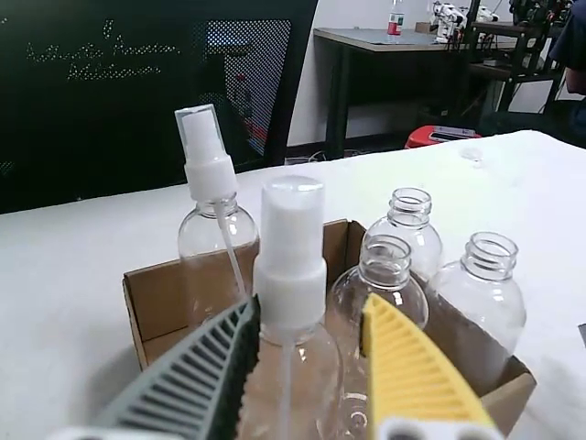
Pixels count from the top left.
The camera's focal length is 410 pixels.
**distance from camera to the spot at [239, 144], in m?**
0.652 m.

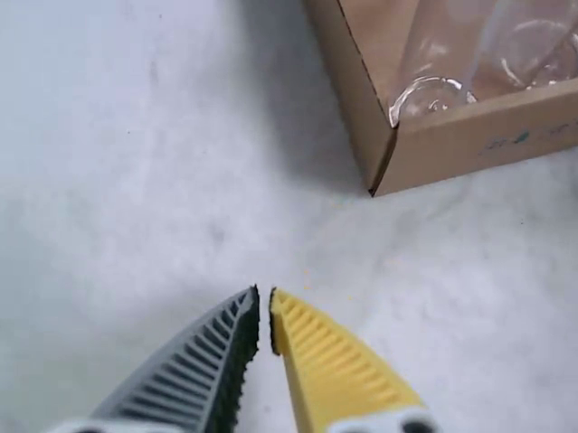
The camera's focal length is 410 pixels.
**distance from camera to the spot at [512, 349], in m?**
0.159 m.

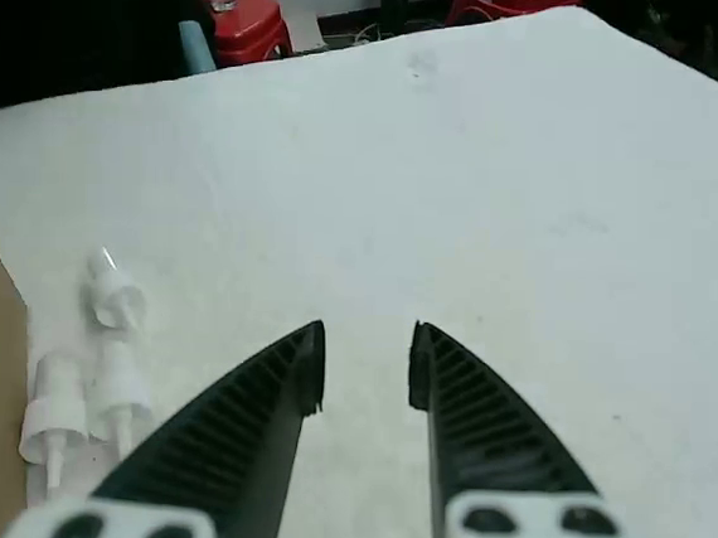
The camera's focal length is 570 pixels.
**distance from camera to the spot at [0, 425], in m?**
0.240 m.

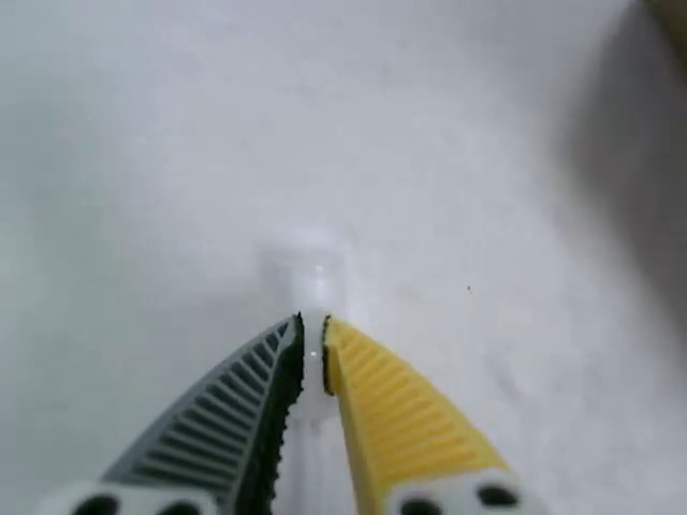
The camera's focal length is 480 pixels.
**distance from camera to the spot at [601, 378], in m?**
0.151 m.

